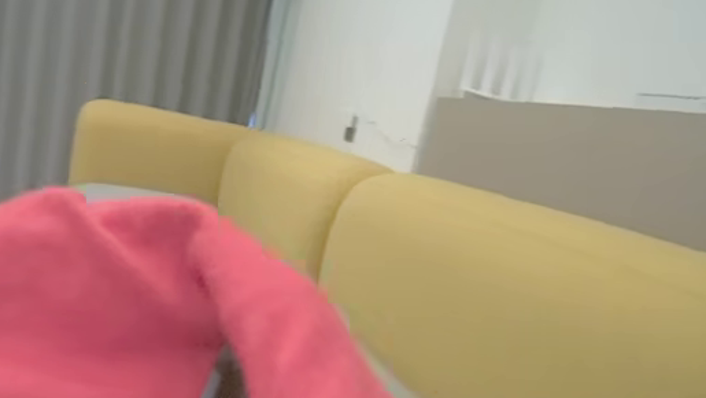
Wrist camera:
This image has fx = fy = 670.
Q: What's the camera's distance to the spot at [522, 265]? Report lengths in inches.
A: 40.7
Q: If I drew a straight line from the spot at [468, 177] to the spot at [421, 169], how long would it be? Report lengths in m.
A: 0.225
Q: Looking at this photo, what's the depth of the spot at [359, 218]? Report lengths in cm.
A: 152.7
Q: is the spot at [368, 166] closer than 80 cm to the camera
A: No.
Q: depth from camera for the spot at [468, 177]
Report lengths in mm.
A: 1744
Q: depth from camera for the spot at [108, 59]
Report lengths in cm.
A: 317.6
